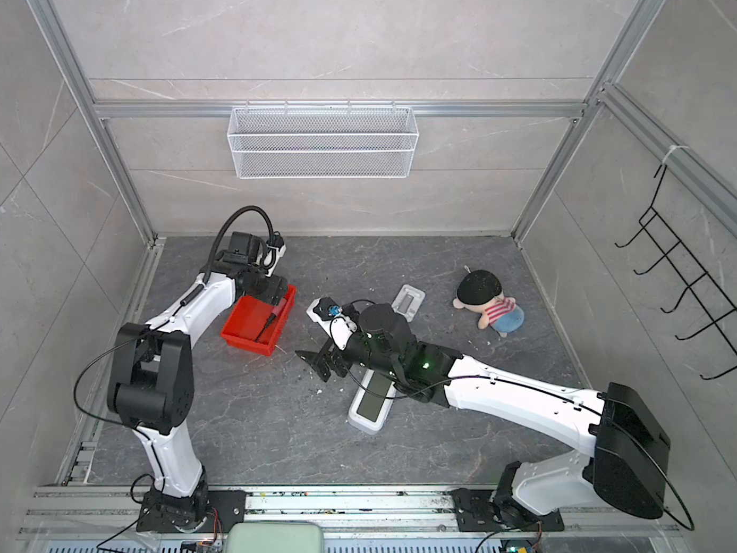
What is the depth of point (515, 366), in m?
0.95
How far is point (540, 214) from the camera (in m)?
1.18
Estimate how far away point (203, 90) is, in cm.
91.4
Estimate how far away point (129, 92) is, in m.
0.92
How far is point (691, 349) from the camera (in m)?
0.71
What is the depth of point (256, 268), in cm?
81.9
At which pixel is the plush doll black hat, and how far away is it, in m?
(479, 285), 1.000 m
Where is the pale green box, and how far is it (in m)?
(245, 543), 0.690 m
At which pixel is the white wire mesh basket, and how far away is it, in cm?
(260, 149), 95.9 cm
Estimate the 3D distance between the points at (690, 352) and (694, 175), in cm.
32.1
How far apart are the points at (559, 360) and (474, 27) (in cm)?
80.1
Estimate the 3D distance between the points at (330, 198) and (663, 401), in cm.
88.2
